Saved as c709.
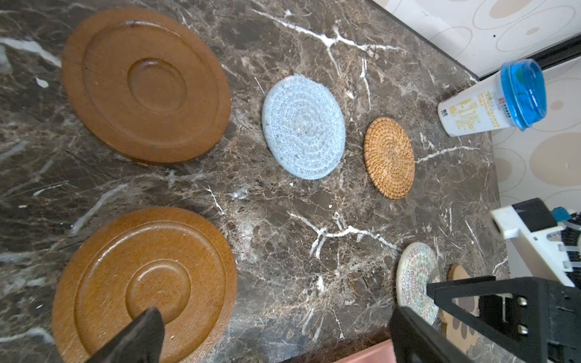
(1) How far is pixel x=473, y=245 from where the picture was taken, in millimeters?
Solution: 438
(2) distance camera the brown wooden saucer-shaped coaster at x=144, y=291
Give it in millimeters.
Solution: 147
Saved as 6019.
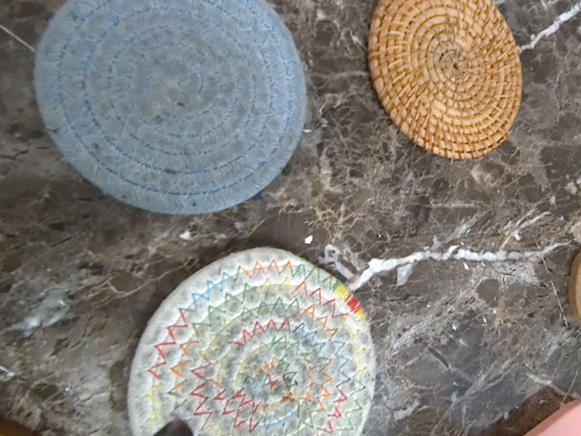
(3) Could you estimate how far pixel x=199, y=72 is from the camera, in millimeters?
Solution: 197
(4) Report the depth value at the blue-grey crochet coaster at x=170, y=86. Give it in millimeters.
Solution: 195
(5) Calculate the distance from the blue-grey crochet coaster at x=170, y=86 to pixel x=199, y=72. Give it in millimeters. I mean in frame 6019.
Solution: 14
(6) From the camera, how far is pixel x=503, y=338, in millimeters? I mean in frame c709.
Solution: 206
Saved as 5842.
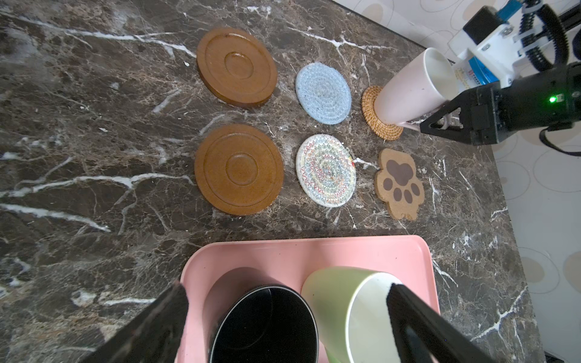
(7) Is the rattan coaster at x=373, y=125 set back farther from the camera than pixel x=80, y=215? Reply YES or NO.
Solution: YES
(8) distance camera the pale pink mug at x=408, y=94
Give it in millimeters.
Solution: 308
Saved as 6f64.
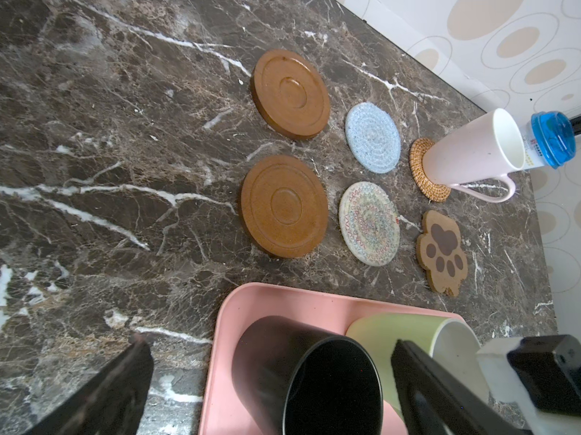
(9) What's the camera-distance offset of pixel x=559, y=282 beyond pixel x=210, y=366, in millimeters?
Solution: 432
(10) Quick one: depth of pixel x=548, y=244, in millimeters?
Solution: 659
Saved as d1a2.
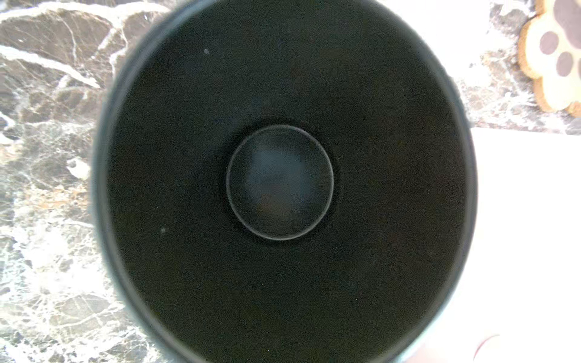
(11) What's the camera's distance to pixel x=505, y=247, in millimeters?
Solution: 195
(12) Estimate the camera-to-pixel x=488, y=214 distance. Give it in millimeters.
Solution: 191
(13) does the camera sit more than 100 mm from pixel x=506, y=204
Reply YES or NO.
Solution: YES
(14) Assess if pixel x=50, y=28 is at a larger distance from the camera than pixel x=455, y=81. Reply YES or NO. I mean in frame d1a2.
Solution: NO
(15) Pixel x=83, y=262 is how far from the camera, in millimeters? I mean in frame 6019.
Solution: 191
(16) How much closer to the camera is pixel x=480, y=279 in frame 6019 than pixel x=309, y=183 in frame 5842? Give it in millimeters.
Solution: 67
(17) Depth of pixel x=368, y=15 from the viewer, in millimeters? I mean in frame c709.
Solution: 354
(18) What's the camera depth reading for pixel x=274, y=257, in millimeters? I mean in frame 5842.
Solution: 251
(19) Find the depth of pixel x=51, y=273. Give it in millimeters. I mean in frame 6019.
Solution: 189
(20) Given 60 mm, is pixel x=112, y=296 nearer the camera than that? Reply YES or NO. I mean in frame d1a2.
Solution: NO
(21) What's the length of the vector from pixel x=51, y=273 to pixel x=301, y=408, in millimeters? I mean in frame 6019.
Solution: 115
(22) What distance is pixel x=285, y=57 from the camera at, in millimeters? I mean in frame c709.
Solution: 254
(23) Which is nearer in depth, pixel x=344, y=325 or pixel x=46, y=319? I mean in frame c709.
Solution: pixel x=46, y=319
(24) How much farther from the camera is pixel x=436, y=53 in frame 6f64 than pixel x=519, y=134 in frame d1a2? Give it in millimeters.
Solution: 343
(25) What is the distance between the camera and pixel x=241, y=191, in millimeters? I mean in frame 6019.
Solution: 197
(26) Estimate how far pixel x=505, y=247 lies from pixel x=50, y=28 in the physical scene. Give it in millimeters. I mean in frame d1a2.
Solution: 404
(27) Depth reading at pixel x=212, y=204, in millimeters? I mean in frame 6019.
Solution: 193
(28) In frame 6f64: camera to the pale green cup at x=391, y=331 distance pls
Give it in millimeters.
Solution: 242
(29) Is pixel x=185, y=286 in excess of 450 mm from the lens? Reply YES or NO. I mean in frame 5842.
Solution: NO
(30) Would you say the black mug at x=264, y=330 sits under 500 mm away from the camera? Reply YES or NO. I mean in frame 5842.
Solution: YES
